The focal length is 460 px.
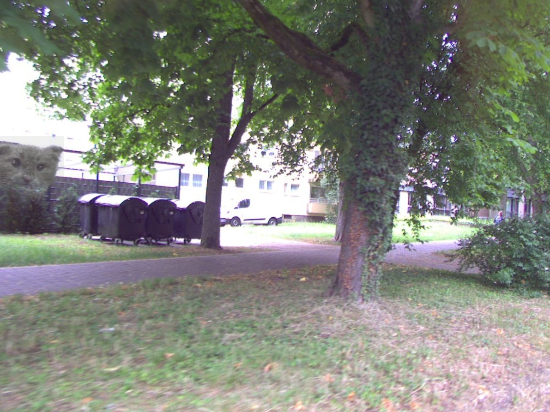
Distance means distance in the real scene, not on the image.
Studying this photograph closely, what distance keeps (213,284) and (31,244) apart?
6.78m

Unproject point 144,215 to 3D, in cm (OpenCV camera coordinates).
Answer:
(-398, 29, 1395)

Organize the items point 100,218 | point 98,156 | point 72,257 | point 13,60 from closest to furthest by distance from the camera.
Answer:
point 13,60, point 72,257, point 98,156, point 100,218

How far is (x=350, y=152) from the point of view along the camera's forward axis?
555 centimetres

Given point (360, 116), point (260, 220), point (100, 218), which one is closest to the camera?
point (360, 116)

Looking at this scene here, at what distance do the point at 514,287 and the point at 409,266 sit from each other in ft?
9.28

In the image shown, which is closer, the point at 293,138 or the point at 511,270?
the point at 511,270

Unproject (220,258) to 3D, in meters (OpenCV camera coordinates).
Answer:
(-1.33, 1.24, 11.30)

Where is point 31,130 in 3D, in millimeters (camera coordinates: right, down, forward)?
(-28104, -8410, 52904)

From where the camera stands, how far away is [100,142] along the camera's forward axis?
1297cm

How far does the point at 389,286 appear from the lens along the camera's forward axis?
7.66m

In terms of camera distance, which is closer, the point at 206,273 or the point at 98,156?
the point at 206,273

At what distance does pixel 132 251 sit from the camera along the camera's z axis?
11497 millimetres

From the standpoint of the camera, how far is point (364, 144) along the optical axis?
5477 millimetres

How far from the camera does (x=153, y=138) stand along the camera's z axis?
1319 centimetres

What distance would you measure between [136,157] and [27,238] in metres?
3.97

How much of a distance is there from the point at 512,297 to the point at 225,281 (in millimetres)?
4735

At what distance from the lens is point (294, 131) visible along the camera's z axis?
33.5ft

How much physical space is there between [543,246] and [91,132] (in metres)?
11.4

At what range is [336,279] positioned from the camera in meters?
5.79

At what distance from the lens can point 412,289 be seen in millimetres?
7504

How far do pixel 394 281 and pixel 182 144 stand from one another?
25.4 feet

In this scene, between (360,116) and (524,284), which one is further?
(524,284)
